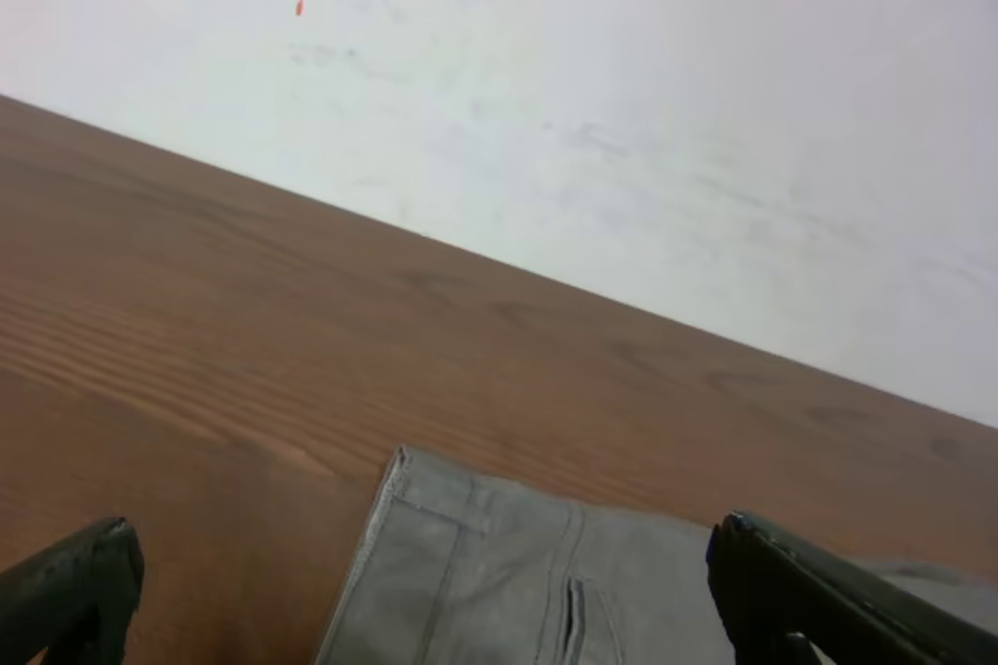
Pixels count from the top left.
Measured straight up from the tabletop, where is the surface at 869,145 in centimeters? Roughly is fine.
It's 21 centimeters up.

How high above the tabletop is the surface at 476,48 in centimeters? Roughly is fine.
Its height is 18 centimeters.

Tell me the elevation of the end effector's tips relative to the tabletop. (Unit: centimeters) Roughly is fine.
The drop is 16 centimeters.

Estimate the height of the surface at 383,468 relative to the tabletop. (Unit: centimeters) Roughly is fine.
Its height is 0 centimeters.

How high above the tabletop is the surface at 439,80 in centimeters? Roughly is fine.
Its height is 14 centimeters.

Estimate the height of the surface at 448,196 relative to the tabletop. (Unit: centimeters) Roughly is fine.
Its height is 5 centimeters.

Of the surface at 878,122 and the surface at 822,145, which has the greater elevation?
The surface at 878,122 is higher.

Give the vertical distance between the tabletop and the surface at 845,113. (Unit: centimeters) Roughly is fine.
Its height is 23 centimeters.

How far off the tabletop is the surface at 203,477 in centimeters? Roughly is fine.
Its height is 0 centimeters.

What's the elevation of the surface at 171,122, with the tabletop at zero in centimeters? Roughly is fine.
Its height is 3 centimeters.

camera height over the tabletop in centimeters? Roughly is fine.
The camera is at 24 centimeters.

